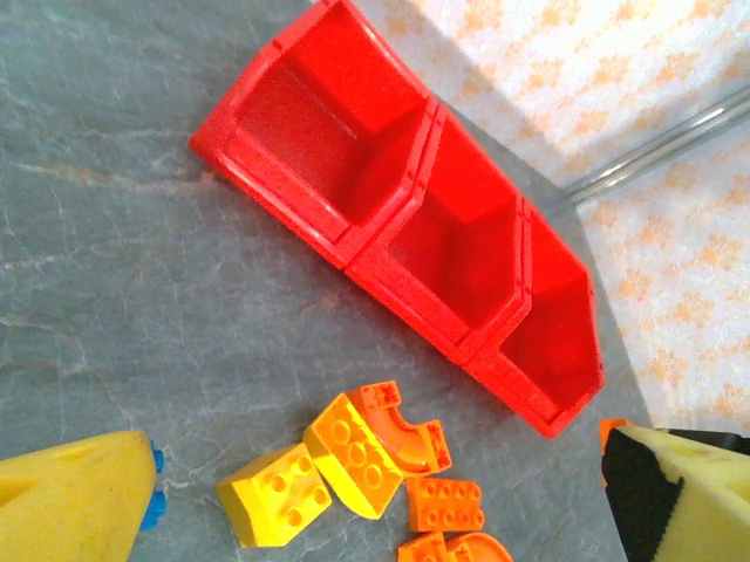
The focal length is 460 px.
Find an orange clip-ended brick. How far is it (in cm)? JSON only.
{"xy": [443, 504], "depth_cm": 30.2}
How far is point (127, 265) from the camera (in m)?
0.24
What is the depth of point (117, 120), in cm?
26.6
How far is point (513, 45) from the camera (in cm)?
58.3
